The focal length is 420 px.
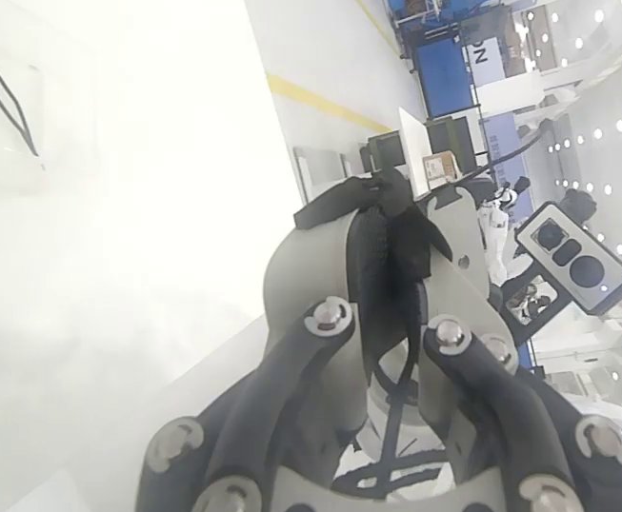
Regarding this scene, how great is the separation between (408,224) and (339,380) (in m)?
0.071

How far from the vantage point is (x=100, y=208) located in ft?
1.157

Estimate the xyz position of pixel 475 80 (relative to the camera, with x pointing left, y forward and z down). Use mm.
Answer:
(-2388, 5608, -2555)

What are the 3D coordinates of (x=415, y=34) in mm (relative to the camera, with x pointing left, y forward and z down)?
(-1448, 5441, -3053)

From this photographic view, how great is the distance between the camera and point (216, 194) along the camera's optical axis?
477mm

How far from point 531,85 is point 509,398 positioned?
273.20 inches

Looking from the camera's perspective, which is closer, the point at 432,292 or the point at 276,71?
the point at 432,292

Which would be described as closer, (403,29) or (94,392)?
(94,392)

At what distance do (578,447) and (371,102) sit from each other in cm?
403.8

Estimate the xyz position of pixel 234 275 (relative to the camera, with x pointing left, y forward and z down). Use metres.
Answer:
(0.074, 0.480, 0.018)

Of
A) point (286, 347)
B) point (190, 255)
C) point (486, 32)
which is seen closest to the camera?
point (286, 347)

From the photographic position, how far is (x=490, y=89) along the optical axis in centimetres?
561.9

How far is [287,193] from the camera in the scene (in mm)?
617

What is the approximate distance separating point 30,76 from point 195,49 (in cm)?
20.8

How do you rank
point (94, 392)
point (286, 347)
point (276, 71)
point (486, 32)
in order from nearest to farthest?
point (286, 347), point (94, 392), point (276, 71), point (486, 32)

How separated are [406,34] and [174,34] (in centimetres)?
593.9

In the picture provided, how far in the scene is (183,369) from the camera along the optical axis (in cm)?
39.9

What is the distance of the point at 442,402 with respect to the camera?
0.301 feet

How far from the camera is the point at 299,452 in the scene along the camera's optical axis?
0.277ft

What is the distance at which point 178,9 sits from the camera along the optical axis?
472 millimetres

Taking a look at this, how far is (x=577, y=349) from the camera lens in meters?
5.695

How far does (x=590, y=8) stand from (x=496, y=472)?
289.41 inches

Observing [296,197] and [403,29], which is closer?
[296,197]
